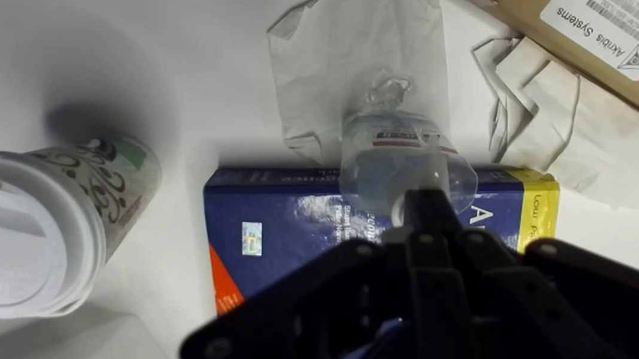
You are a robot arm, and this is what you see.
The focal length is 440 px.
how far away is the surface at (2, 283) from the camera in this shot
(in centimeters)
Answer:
22.2 cm
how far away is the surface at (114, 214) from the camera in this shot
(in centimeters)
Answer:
25.8 cm
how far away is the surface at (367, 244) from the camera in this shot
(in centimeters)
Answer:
12.2 cm
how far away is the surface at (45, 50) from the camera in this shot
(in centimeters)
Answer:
31.1 cm
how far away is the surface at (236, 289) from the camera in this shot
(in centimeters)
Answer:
31.6 cm
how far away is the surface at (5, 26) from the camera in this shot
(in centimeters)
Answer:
30.7 cm
